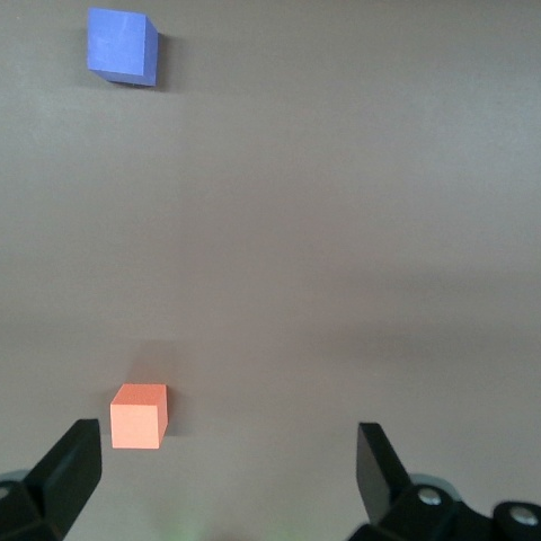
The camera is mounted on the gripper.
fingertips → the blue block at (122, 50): 438 mm
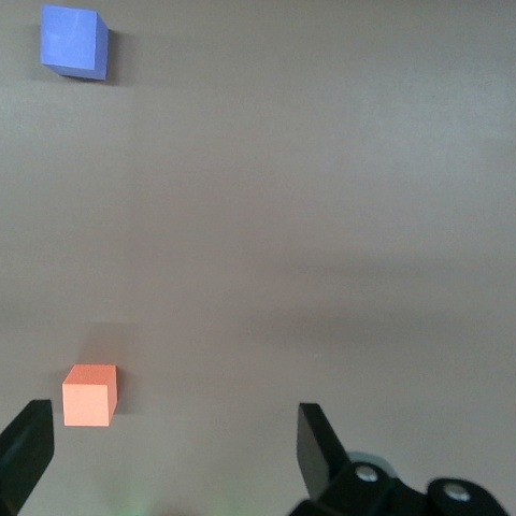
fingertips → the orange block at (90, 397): 433 mm
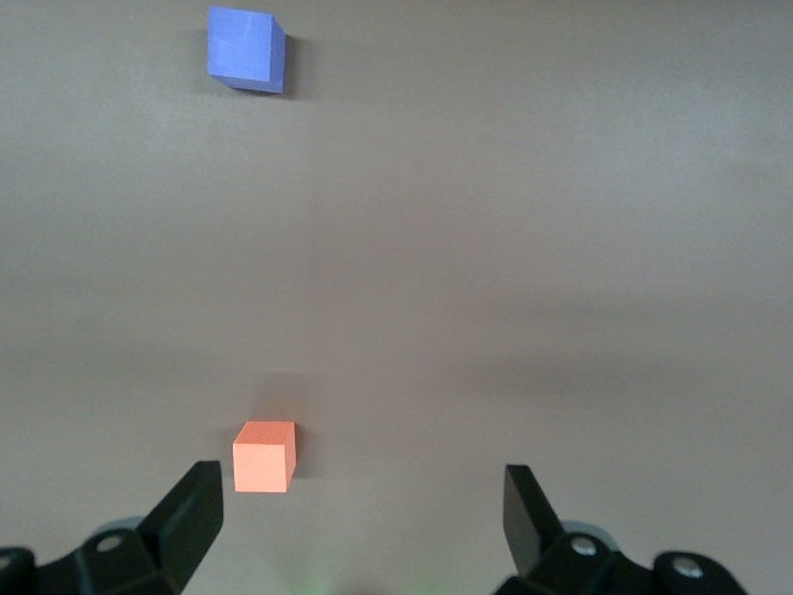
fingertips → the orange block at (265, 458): 433 mm
